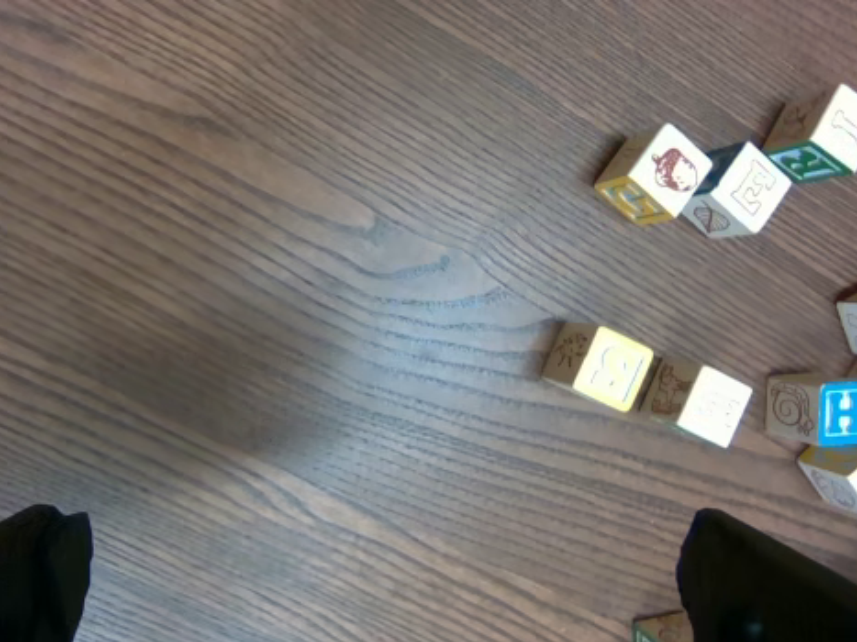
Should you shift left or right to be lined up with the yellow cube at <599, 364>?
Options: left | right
right
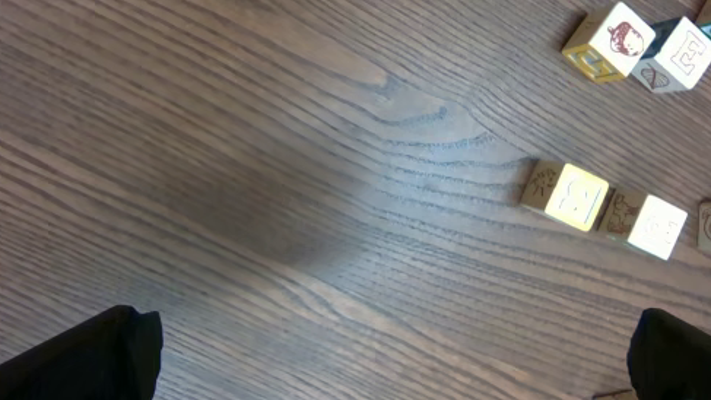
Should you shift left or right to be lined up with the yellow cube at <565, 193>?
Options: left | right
right
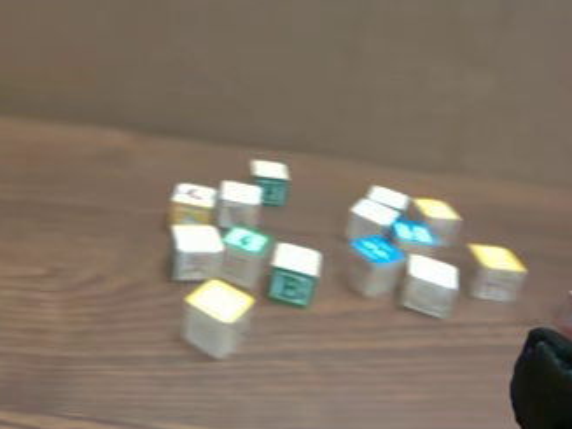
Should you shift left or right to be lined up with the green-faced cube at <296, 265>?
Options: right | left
right
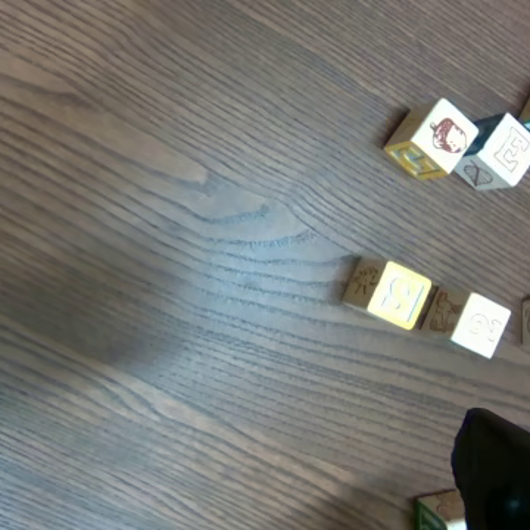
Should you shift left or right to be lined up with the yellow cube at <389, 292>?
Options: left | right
right
